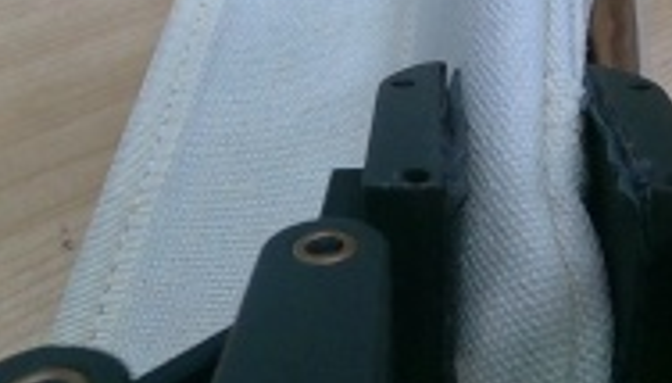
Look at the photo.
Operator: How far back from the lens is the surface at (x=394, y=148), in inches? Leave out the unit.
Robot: 3.5
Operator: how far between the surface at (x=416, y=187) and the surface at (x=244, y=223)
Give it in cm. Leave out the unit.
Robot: 9.9
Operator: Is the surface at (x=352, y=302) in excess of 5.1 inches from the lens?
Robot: no
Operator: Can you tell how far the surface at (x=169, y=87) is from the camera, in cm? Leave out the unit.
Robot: 19.2
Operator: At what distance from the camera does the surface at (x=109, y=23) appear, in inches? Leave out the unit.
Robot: 8.1
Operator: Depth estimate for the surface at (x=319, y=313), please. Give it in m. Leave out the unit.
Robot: 0.068
